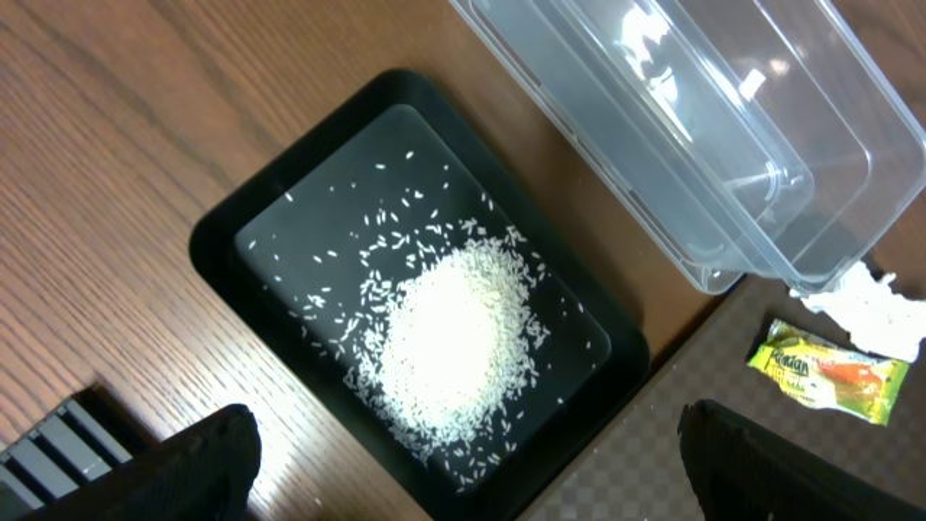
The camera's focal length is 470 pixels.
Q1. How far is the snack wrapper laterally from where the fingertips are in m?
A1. Right 0.309 meters.

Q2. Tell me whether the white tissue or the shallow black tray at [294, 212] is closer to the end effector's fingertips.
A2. The shallow black tray.

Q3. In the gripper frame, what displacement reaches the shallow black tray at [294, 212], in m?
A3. Left 0.119 meters, down 0.040 meters, forward 0.236 meters.

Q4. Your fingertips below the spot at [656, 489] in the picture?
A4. No.

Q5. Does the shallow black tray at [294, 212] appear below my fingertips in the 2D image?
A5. No.

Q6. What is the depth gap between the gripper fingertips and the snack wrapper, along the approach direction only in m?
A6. 0.228 meters.

